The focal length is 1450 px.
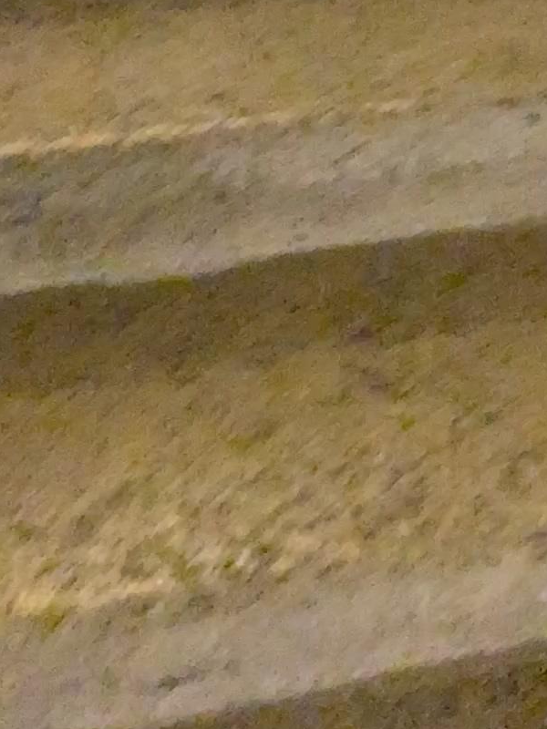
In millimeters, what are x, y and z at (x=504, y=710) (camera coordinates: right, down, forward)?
(167, 248, 1060)

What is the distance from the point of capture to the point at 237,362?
114 cm

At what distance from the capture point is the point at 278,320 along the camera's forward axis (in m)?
1.18

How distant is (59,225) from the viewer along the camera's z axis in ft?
3.85

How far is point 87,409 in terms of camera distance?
1.10m

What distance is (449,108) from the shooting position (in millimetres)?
1160

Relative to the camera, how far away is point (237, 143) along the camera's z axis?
45.1 inches

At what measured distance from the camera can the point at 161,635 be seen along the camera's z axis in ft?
3.19

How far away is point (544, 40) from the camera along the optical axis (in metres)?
1.21

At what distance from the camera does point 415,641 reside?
1035 mm

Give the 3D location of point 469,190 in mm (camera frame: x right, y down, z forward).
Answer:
(167, -148, 1223)
